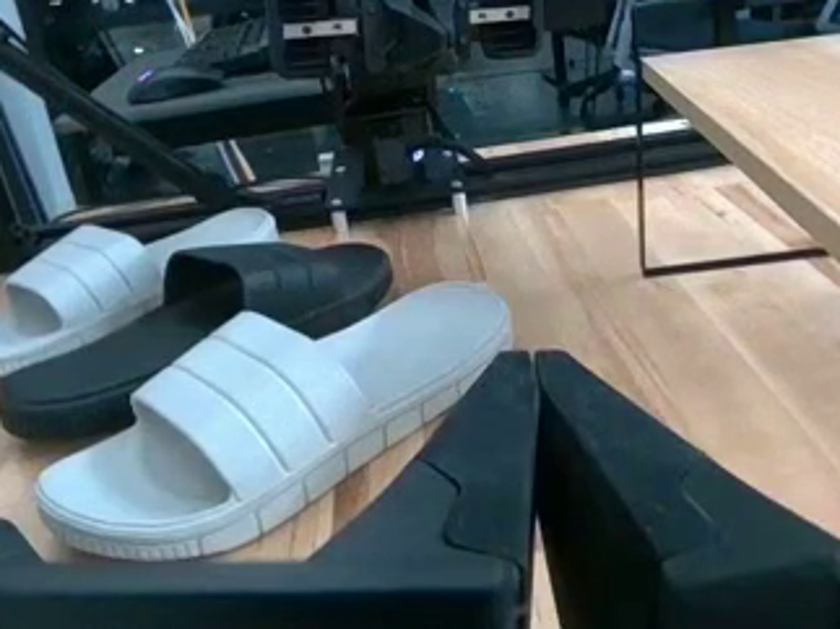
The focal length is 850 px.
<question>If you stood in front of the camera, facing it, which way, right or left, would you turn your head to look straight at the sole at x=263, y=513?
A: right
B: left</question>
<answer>A</answer>
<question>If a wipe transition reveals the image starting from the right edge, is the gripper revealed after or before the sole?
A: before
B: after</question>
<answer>A</answer>
